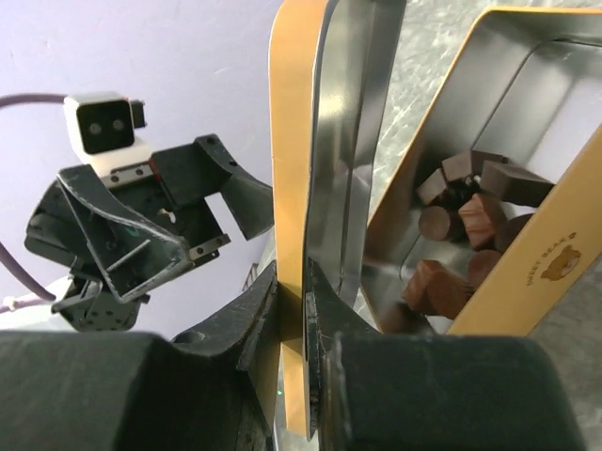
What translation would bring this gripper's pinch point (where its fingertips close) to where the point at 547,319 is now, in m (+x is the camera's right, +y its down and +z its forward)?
(0.126, 0.030, 0.035)

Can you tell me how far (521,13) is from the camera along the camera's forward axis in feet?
0.633

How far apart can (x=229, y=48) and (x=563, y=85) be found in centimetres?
49.8

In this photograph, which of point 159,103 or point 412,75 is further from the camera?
point 159,103

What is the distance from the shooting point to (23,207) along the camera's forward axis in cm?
61.8

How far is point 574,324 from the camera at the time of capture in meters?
0.173

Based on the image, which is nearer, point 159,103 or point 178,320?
point 159,103

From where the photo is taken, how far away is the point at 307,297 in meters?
0.104

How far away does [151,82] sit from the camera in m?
0.579

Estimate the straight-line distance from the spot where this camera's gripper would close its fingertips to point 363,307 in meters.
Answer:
0.213

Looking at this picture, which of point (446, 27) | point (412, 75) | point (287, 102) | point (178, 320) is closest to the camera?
point (287, 102)

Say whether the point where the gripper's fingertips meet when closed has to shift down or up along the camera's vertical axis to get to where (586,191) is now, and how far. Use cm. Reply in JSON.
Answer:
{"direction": "up", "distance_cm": 3.1}

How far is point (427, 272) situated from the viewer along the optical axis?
0.816 ft

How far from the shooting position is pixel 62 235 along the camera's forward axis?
0.316 m

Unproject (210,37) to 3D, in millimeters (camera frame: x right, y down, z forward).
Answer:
(-151, -288, 566)

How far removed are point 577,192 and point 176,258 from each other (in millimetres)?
197

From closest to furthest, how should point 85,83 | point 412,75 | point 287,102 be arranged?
point 287,102 → point 412,75 → point 85,83

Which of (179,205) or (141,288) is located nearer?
(141,288)

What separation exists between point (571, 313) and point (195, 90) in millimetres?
583

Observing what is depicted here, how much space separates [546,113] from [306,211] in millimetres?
192

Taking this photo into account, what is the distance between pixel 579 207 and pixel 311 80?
13.2cm

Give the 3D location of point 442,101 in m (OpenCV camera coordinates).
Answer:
(0.086, -0.079, 0.236)

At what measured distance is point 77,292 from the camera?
14.57 inches

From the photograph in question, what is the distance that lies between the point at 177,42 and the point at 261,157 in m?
0.222

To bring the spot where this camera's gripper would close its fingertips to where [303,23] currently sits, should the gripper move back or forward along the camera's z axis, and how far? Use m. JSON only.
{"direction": "back", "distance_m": 0.069}

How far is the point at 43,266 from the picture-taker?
0.643 m

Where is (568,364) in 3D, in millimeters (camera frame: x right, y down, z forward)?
(122, 66, 171)
